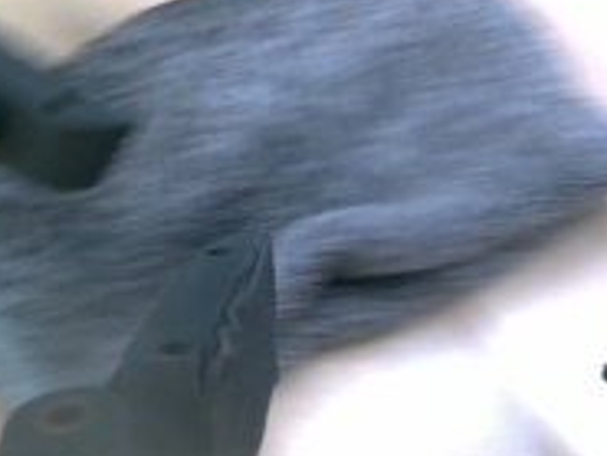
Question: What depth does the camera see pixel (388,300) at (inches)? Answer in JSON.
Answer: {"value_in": 6}

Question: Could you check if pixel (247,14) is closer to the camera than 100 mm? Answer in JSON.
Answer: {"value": false}

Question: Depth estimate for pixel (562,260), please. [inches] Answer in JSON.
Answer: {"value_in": 6}

